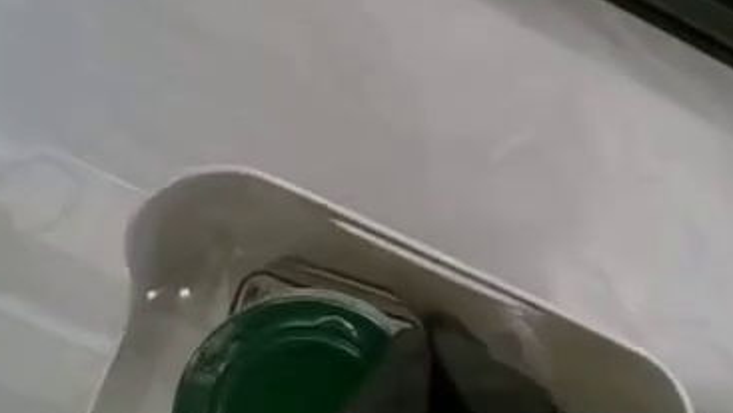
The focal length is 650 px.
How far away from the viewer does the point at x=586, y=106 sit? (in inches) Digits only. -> 9
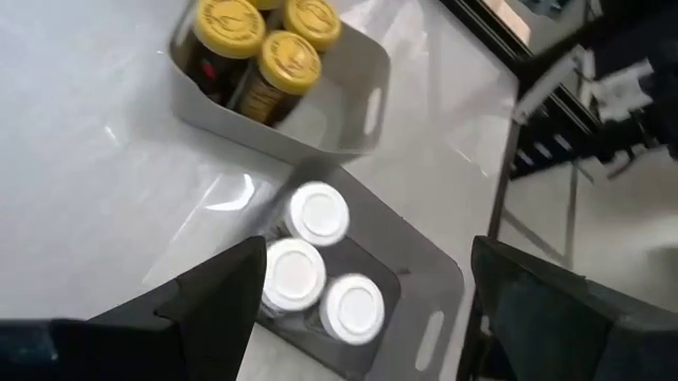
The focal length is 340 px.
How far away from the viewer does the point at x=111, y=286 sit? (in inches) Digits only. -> 10
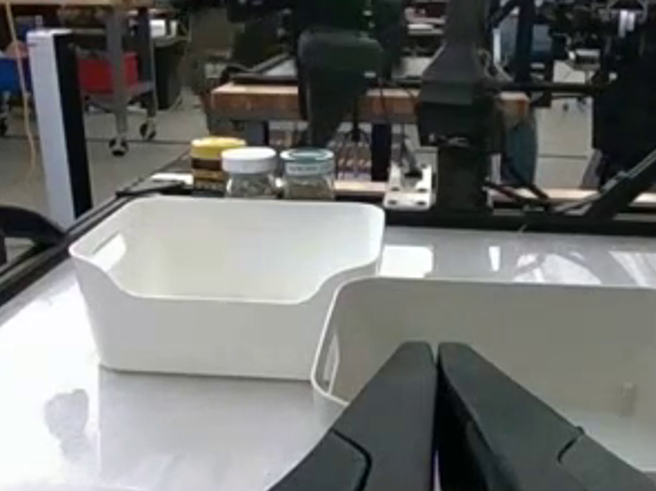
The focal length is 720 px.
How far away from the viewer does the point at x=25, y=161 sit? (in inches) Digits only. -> 182
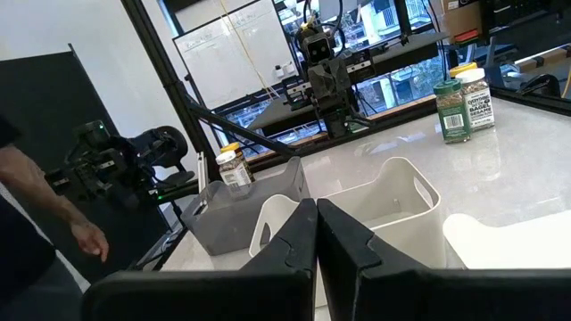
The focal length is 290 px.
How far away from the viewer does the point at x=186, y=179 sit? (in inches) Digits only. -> 34
